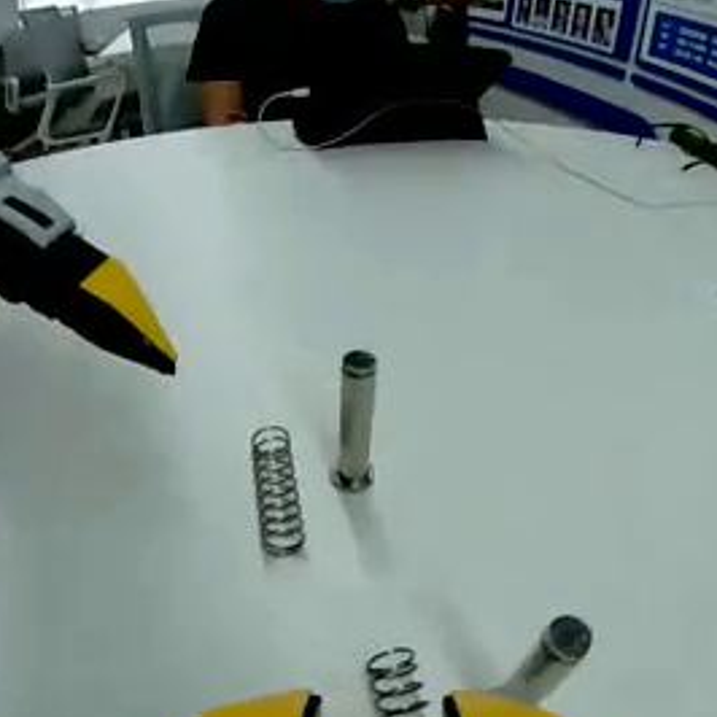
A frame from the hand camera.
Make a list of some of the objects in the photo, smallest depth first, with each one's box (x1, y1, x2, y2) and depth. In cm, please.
metal spring: [251, 426, 305, 555]; 20.3 cm
silver metal pin: [332, 350, 377, 493]; 21.2 cm
black laptop: [294, 46, 512, 148]; 55.1 cm
gray mesh chair: [127, 0, 205, 135]; 91.4 cm
gray mesh chair: [3, 11, 127, 154]; 178.5 cm

